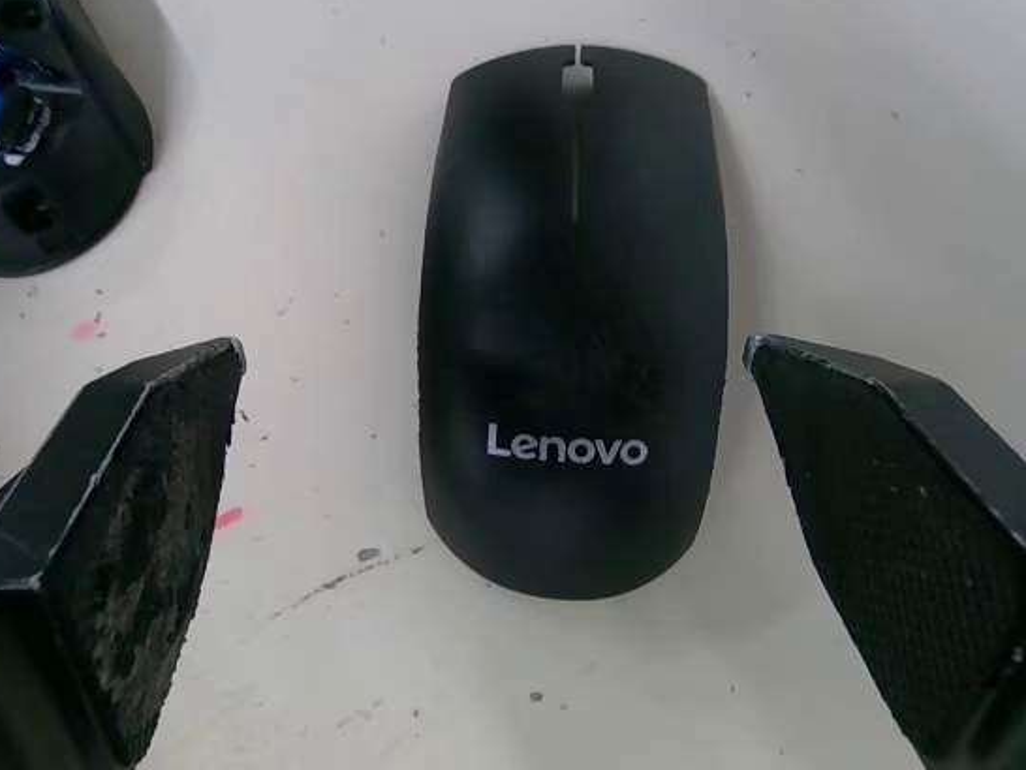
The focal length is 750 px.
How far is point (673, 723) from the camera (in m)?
0.13
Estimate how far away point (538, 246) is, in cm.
13.5
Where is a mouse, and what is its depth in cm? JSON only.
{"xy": [572, 333], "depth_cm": 12.8}
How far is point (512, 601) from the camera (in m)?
0.14
